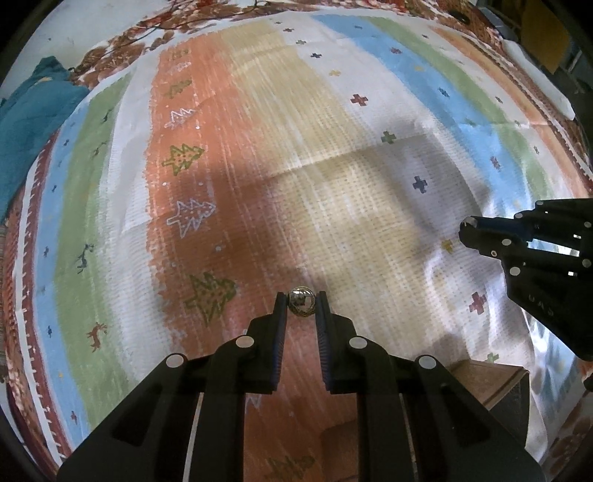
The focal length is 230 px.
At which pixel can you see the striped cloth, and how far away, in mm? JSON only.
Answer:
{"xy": [333, 167], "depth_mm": 180}

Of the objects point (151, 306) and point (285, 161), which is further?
point (285, 161)

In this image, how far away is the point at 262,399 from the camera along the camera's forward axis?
0.127 metres

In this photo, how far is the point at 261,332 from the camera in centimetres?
8.1

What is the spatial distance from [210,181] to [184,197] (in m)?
0.027

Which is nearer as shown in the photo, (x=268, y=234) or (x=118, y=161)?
(x=268, y=234)

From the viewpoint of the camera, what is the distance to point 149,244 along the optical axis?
15.9 cm

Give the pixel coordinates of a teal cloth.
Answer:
[30, 122]

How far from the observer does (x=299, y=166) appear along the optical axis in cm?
18.1

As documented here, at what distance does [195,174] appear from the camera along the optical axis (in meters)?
0.180

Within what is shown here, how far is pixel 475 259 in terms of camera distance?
155 millimetres

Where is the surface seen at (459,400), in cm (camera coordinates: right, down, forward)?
(4.4, 4.4, 4.0)

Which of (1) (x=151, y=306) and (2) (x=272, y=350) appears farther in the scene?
(1) (x=151, y=306)

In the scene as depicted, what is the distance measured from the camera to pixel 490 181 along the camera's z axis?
17.6cm

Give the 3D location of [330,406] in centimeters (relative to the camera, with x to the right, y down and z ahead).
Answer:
(2.1, 11.2, 12.8)

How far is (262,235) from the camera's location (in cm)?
16.4

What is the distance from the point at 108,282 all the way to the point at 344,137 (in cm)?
25.5

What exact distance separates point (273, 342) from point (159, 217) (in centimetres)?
15.5

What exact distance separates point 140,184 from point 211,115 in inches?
4.02

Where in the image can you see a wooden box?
(489, 382)
